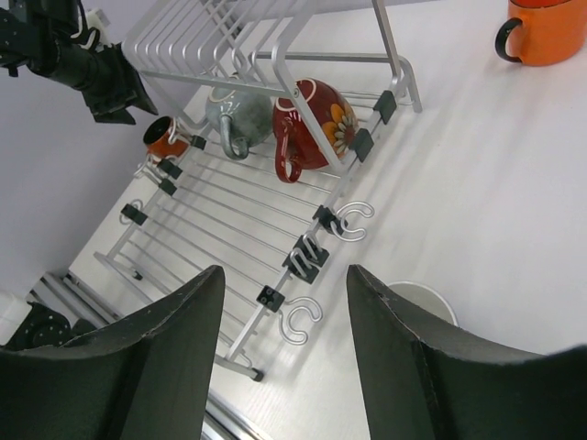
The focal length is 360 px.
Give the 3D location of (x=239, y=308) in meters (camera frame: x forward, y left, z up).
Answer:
(0.473, 0.070, -0.112)

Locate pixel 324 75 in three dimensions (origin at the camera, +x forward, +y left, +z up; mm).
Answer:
(635, -55, 261)

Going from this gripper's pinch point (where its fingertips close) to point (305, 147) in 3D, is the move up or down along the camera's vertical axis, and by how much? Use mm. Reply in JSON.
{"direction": "up", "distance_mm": 114}

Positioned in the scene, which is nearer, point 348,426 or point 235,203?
point 348,426

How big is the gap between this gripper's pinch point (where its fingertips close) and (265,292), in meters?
0.22

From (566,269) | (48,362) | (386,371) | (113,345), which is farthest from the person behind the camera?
(566,269)

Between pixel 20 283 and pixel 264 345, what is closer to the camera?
pixel 264 345

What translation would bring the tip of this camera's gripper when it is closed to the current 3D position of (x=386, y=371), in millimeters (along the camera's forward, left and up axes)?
(-58, -27, -18)

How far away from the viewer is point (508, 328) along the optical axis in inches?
12.98

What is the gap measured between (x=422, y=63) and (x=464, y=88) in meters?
0.09

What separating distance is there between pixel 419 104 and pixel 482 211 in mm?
180

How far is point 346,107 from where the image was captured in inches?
17.81

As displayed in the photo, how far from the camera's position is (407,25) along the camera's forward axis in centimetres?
60.3

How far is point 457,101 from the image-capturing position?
481 millimetres

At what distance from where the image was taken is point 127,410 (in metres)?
0.06

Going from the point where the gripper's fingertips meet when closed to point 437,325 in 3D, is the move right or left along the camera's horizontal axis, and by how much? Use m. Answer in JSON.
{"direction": "right", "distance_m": 0.038}

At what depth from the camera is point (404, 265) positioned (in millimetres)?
404

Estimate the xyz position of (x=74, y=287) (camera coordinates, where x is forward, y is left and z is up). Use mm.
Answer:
(671, 412, -121)

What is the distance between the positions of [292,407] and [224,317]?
14.9 cm

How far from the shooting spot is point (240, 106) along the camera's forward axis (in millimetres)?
496

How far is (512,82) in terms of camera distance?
45.7 cm

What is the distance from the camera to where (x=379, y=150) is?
1.641ft

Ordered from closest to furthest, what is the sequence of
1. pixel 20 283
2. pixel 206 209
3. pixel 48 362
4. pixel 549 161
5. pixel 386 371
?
pixel 48 362
pixel 386 371
pixel 549 161
pixel 206 209
pixel 20 283

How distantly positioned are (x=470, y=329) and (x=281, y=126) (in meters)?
0.31

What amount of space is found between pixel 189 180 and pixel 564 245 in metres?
0.56

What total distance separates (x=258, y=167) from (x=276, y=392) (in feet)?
1.13

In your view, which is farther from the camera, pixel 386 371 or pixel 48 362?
pixel 386 371
